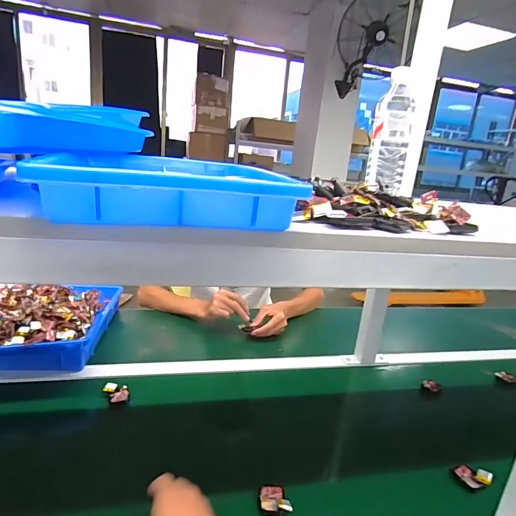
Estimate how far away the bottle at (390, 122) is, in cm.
64.8
